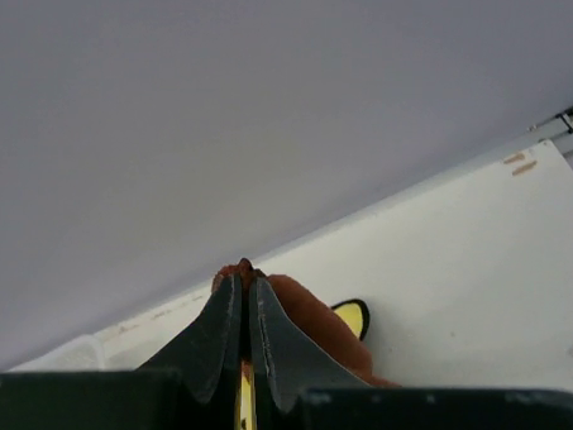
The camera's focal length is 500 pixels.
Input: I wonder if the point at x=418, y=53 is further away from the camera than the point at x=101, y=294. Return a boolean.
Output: False
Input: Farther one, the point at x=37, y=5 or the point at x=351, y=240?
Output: The point at x=351, y=240
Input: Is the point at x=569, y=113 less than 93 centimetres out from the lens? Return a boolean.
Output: True
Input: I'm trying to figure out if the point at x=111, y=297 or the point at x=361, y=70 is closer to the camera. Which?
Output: The point at x=361, y=70
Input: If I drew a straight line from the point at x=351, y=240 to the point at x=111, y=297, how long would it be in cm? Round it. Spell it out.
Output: Thirty-eight centimetres
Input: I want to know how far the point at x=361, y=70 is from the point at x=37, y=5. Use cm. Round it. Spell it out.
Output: Thirty-one centimetres
